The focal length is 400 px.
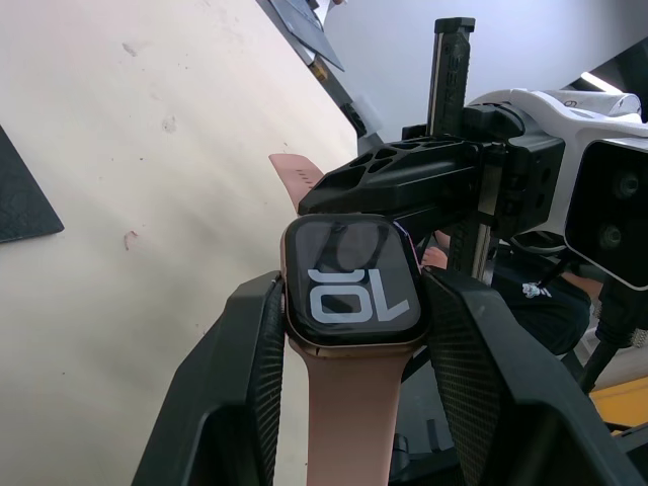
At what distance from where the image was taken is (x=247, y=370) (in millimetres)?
63

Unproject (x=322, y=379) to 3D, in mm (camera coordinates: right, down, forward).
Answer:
(1, 31, 90)

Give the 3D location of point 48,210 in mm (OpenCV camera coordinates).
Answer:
(-104, -13, 152)

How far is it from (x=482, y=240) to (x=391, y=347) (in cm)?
8.8

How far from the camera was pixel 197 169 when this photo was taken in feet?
0.820

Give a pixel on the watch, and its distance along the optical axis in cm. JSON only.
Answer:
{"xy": [354, 280], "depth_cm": 9.8}

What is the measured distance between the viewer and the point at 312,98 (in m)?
0.555

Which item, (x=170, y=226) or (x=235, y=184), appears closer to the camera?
(x=170, y=226)

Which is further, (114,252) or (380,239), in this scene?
(114,252)

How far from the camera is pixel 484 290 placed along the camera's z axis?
8.1 cm

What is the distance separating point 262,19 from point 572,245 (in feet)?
1.762

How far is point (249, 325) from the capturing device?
7.3 cm

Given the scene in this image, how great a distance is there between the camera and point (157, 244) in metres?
0.192

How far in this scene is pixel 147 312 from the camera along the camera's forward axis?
0.550 feet

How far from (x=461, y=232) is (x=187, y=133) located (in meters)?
0.187

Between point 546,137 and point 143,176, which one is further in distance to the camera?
point 143,176

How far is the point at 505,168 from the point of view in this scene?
13.8cm
